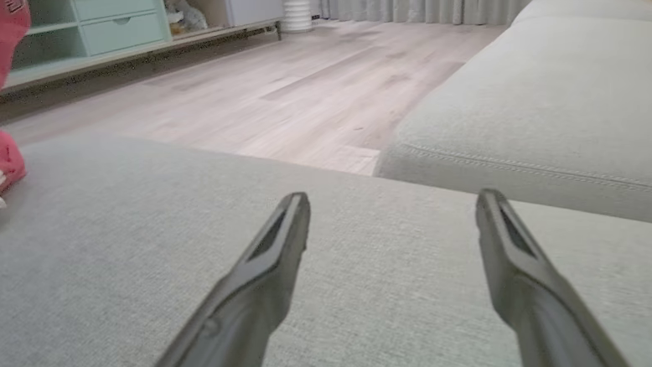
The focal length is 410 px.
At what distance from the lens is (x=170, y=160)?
0.432m

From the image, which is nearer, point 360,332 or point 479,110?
point 360,332

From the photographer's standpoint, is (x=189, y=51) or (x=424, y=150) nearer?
(x=424, y=150)

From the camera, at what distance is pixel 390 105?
5.436 feet

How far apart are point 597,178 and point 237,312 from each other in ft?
1.465

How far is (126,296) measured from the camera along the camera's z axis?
24.4 centimetres

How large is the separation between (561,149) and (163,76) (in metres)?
2.280

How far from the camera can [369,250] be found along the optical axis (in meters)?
0.255

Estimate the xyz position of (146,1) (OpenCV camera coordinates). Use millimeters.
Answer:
(-888, -911, 2162)

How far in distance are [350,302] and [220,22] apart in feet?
9.140

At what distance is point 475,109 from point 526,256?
1.631 ft

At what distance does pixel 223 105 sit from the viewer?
1.821 meters

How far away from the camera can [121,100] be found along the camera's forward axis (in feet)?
6.615

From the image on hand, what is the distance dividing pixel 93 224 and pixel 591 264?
335 millimetres

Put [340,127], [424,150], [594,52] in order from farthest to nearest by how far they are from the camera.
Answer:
1. [340,127]
2. [594,52]
3. [424,150]

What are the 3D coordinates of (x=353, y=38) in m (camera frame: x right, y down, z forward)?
(0.200, -1.054, 2.987)

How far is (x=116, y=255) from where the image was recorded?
280mm

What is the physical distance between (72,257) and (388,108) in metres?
1.439

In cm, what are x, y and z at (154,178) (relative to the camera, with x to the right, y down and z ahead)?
(-14.8, -0.4, 38.5)

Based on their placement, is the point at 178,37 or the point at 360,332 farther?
the point at 178,37

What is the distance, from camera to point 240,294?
8.0 centimetres

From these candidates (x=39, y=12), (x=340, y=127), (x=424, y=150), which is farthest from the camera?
(x=39, y=12)

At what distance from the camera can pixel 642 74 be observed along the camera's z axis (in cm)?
60.0
